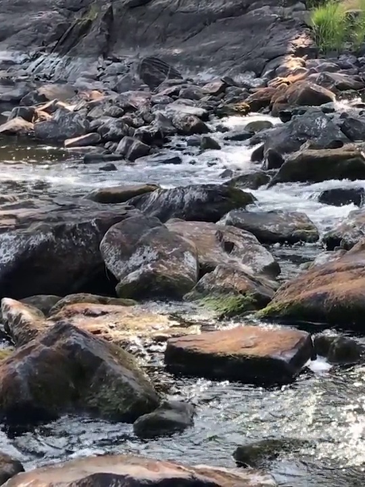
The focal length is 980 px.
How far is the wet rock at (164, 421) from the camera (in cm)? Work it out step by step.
Opposite edges: (133, 424), (195, 413)
Actual span ≈ 28.7 cm
Span in the image = sqrt((195 - 133)^2 + (424 - 413)^2) = 63 px
Distance = focal length * actual span / span in the image = 980 * 28.7 / 63 = 446.4 cm
